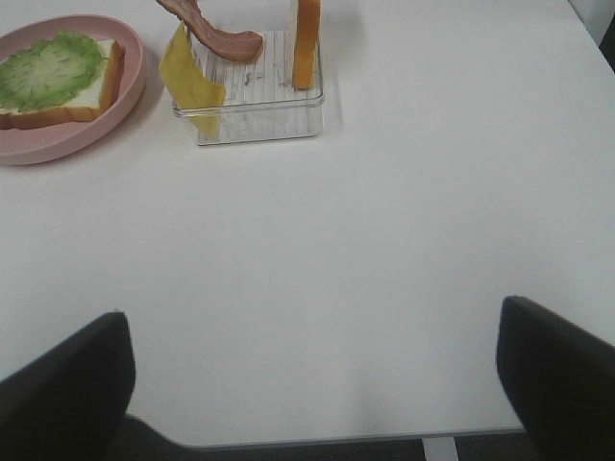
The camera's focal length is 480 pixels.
What lateral offset separates the pink plate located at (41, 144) from the gripper's fingertips? Answer in centimeters. Just the number. Positive means right.
-24.5
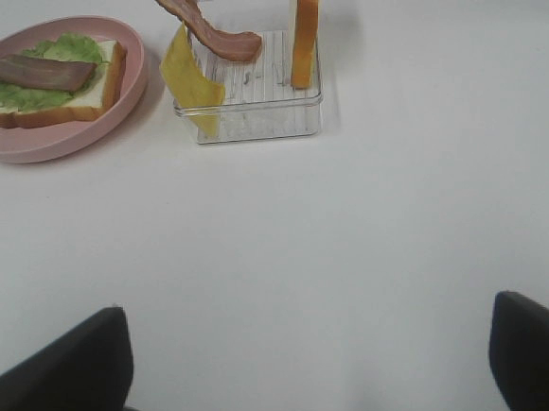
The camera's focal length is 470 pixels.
What lateral offset separates the pink plate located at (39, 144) from the gripper's fingertips? Answer in centimeters. Just the number. Positive means right.
-24.8
